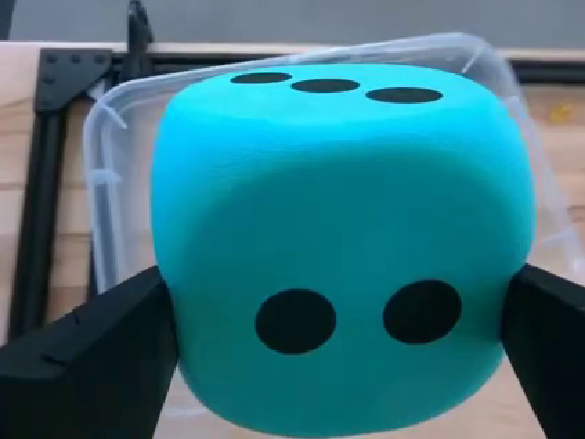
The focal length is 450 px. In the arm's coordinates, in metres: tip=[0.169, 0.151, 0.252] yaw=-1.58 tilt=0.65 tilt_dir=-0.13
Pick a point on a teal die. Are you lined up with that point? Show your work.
Teal die: at (342, 187)
Where the gripper would land if it went straight down: (342, 271)
Error right in the image ≈ -0.005 m
Error up in the image ≈ 0.010 m
Image right, in the arm's axes = (cos(yaw), sin(yaw)) = (cos(-1.58), sin(-1.58)) = (-0.009, -1.000)
Image up, in the arm's axes = (-sin(yaw), cos(yaw)) = (1.000, -0.009)
Move = error right × image right + error up × image up = -0.005 × (-0.009, -1.000) + 0.010 × (1.000, -0.009) = (0.010, 0.005) m
Target = tip + move = (0.169, 0.151) + (0.010, 0.005) = (0.179, 0.156) m
Length of the move = √(0.010² + 0.005²) = 0.011 m
Lined up (within 0.02 m)? 0.011 < 0.02, so yes
